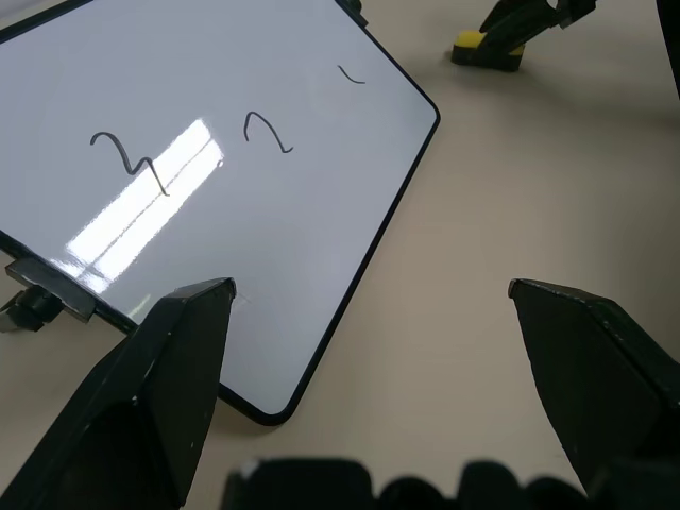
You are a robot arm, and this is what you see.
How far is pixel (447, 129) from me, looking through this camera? 290 millimeters.
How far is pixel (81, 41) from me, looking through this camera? 171 millimeters.
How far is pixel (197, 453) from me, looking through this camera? 76 millimeters.
